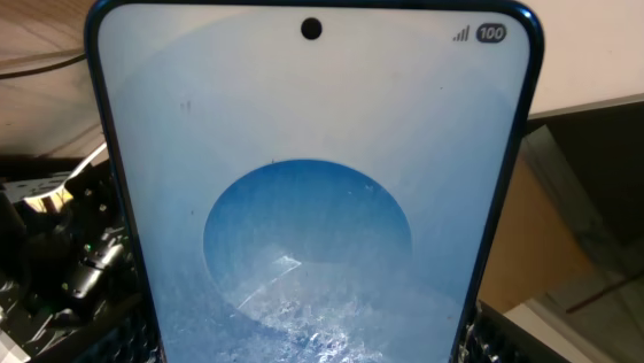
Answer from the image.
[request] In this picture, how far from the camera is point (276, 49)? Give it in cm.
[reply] 6.3
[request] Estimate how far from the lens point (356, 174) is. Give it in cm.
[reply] 7.2
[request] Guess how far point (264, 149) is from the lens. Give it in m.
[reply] 0.070
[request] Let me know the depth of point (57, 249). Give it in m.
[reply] 0.392
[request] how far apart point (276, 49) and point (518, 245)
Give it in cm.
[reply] 95.7
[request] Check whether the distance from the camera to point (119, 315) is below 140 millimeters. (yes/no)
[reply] yes
